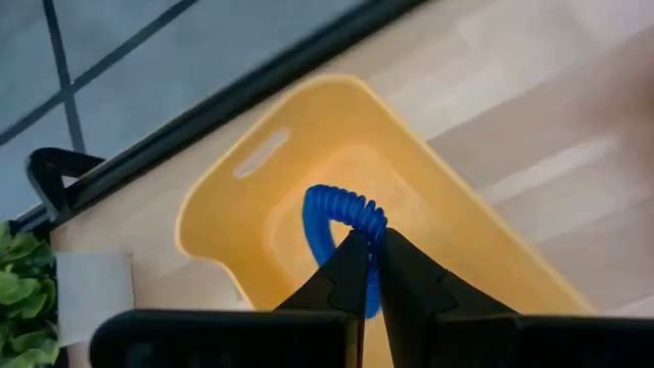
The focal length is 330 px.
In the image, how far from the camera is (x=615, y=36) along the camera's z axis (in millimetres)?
214

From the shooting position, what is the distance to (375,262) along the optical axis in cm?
9.2

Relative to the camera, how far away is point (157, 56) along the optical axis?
4.962 feet

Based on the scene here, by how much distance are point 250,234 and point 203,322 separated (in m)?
0.221

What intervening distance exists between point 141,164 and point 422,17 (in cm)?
27.2

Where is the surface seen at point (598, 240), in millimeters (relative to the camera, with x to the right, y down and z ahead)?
(162, 32, 198)

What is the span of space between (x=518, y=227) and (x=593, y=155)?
6.4cm

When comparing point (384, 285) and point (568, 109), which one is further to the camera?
point (568, 109)

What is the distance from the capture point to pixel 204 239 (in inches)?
8.36

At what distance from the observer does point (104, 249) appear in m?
0.312

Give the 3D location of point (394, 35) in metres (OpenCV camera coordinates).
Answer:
(0.051, -0.121, 0.261)

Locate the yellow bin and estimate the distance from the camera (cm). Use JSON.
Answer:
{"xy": [276, 230], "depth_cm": 25.9}

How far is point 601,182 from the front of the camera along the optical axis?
0.202m

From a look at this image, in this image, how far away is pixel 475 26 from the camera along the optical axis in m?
0.243

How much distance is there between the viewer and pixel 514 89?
0.745 ft

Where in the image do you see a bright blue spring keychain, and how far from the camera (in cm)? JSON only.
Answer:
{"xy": [342, 209], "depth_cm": 10.7}

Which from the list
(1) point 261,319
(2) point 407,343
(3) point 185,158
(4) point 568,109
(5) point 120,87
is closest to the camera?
(1) point 261,319

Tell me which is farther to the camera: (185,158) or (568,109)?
(185,158)

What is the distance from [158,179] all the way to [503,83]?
0.299 m
